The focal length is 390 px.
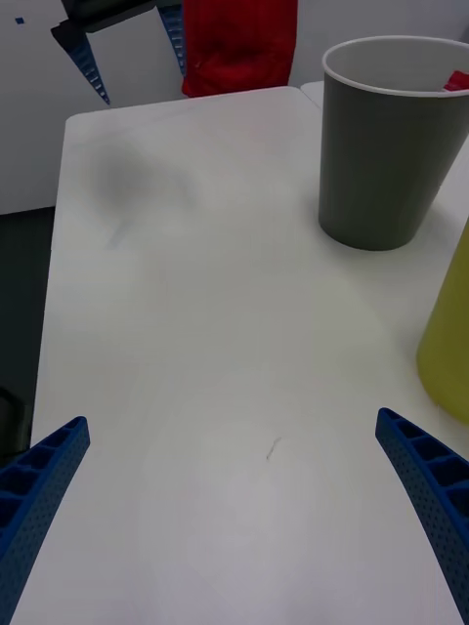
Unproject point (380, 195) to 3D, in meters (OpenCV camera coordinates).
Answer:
(0.193, -0.154, 0.492)

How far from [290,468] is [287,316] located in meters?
0.193

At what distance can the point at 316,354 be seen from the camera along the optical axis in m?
0.458

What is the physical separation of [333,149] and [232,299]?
235 mm

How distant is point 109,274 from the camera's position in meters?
0.550

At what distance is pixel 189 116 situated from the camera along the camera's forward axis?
2.972 feet

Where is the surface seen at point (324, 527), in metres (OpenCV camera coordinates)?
(0.084, 0.190, 0.340)

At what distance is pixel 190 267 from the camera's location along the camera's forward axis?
56.4 cm

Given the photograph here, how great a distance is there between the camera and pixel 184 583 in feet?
1.026

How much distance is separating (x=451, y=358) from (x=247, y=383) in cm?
20.8

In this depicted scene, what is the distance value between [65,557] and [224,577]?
134mm

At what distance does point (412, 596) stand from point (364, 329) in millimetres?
273

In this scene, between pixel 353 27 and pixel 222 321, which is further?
pixel 353 27

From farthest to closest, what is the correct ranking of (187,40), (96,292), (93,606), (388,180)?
1. (187,40)
2. (96,292)
3. (388,180)
4. (93,606)

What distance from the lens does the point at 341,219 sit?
555 mm

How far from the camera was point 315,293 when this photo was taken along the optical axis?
20.57 inches

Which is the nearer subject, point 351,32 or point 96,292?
point 96,292

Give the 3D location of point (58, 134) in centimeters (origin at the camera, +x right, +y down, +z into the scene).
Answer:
(-79.2, -83.4, 174.8)

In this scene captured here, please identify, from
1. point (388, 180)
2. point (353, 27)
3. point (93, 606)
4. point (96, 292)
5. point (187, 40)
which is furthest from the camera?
point (353, 27)

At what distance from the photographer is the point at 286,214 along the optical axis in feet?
2.093

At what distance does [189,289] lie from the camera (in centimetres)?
53.4

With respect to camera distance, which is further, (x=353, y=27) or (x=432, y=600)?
(x=353, y=27)

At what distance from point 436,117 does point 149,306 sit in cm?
39.7
